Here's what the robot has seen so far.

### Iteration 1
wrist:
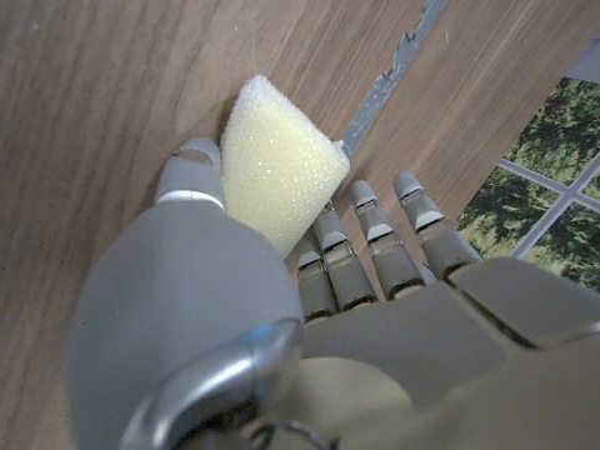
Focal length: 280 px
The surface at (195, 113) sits 0.128 m from the camera.
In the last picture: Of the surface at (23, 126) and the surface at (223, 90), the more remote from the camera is the surface at (223, 90).

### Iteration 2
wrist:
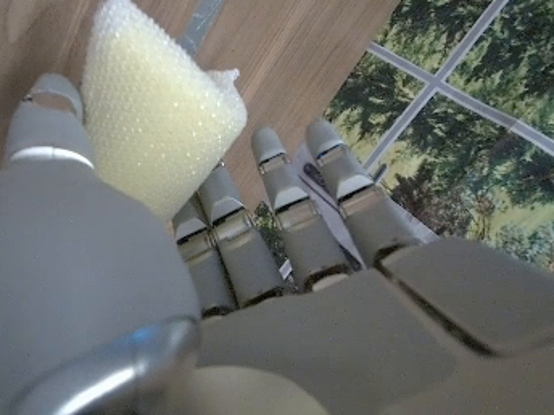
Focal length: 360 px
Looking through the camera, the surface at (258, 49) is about 0.281 m away.
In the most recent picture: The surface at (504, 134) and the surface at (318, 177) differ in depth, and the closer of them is the surface at (504, 134).

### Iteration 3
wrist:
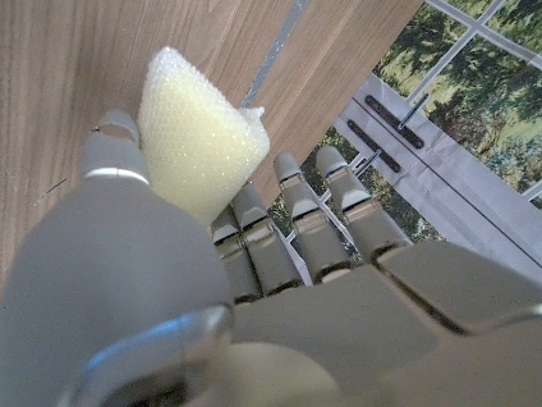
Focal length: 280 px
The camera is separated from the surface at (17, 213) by 0.233 m.
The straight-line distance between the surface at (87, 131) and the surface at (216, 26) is 0.140 m.

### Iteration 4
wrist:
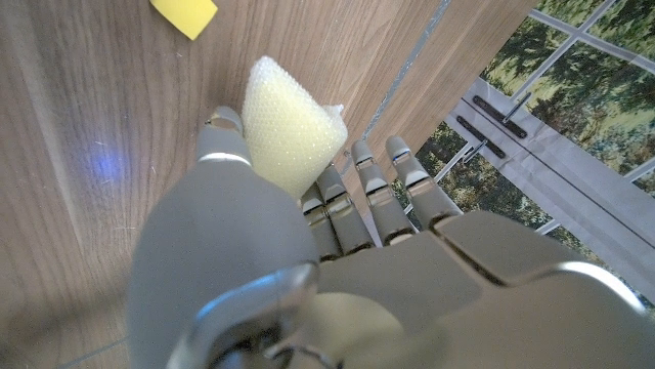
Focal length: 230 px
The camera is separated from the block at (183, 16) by 0.153 m.
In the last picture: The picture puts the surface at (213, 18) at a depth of 0.165 m.

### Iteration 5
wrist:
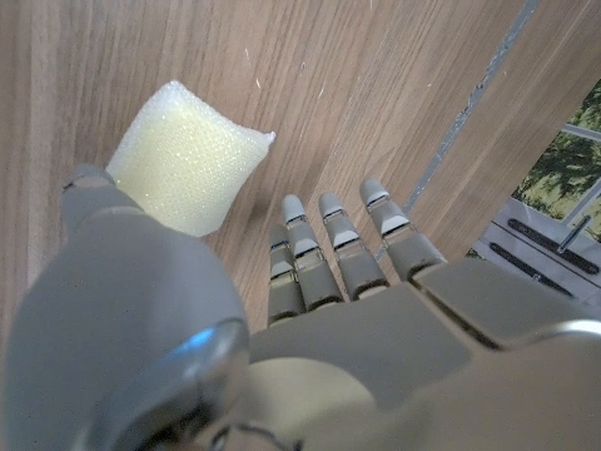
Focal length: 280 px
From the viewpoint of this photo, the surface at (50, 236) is 0.164 m away.
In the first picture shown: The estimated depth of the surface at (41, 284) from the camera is 0.130 m.

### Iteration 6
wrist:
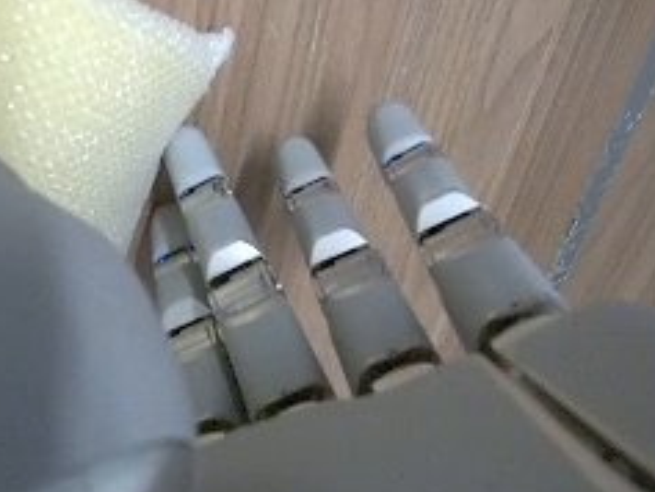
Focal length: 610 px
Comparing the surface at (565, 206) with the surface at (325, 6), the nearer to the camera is the surface at (325, 6).
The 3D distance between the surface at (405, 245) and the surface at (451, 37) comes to 0.082 m.
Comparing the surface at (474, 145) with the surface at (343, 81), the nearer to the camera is the surface at (343, 81).
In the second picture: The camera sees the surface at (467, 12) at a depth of 0.411 m.
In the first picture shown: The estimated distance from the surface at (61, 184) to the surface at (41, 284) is 0.047 m.
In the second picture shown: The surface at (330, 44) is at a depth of 0.369 m.
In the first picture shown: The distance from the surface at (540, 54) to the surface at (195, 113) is 0.344 m.
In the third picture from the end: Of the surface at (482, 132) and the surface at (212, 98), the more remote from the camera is the surface at (482, 132).
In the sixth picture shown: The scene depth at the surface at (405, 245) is 0.286 m.
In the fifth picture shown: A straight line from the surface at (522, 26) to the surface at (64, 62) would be 0.388 m long.
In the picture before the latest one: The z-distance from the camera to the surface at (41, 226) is 0.159 m.
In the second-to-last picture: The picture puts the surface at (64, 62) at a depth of 0.130 m.
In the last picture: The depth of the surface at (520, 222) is 0.330 m.
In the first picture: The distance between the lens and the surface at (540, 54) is 0.274 m.
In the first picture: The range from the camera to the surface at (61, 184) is 0.115 m.
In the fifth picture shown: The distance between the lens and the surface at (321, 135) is 0.237 m.
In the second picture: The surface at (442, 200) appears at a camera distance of 0.402 m.
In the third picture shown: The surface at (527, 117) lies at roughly 0.412 m from the camera.
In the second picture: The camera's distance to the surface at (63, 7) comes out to 0.146 m.
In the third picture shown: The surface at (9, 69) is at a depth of 0.167 m.
